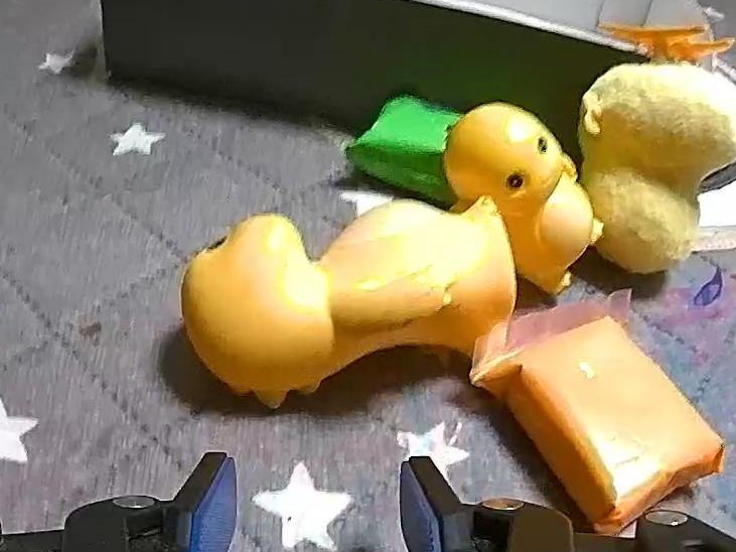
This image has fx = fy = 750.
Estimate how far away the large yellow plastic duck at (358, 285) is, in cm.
20.8
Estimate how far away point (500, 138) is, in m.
0.213
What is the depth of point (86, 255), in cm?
25.8
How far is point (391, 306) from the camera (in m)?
0.193
